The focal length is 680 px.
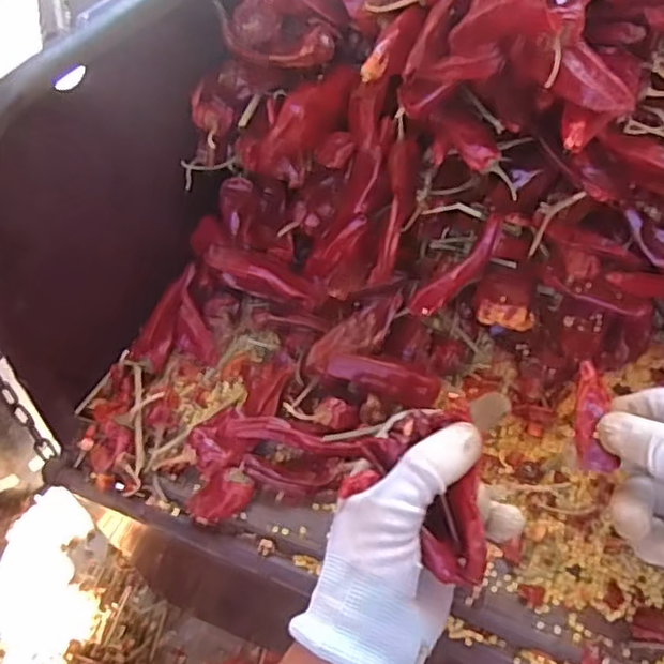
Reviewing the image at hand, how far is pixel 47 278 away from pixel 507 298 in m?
0.30

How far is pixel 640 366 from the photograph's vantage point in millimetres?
463

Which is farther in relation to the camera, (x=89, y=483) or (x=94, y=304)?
(x=94, y=304)

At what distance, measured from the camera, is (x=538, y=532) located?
1.246 feet

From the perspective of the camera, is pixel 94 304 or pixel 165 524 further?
pixel 94 304

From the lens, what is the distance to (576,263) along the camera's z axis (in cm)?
43.4

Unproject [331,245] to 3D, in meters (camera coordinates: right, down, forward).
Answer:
(0.000, -0.065, 0.514)

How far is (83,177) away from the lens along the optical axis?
44.0 centimetres

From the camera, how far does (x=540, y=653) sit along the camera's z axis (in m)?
0.35

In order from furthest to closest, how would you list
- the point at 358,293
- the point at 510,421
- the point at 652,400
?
the point at 358,293 > the point at 510,421 > the point at 652,400

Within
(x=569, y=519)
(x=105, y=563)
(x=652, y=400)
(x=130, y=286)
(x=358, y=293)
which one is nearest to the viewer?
(x=652, y=400)

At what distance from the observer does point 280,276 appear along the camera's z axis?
0.50 meters

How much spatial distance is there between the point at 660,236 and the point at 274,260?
26.8 cm

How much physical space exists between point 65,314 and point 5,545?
52.3 cm

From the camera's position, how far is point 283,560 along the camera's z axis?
404mm

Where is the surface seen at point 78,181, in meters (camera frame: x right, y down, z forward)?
(-0.163, -0.097, 0.439)

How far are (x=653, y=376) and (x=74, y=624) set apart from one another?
27.62 inches

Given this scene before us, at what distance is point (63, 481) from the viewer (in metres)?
0.45

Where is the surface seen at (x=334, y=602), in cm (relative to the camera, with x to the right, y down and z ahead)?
(0.1, 12.3, 31.0)

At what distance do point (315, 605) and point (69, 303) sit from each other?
0.29 m

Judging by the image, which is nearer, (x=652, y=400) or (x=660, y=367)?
(x=652, y=400)

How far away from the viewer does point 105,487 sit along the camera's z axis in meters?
0.44

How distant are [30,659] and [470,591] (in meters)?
0.64
